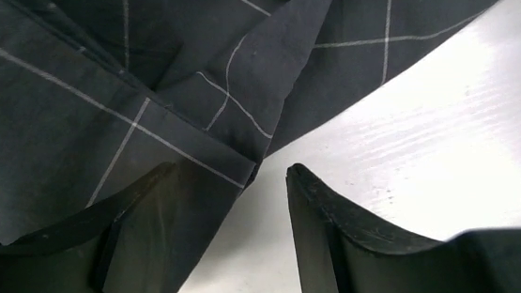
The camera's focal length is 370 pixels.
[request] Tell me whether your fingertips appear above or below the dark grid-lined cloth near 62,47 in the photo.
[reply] below
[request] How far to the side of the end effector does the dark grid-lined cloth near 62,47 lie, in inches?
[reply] 2.1 left
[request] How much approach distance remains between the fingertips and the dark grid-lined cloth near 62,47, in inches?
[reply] 0.6
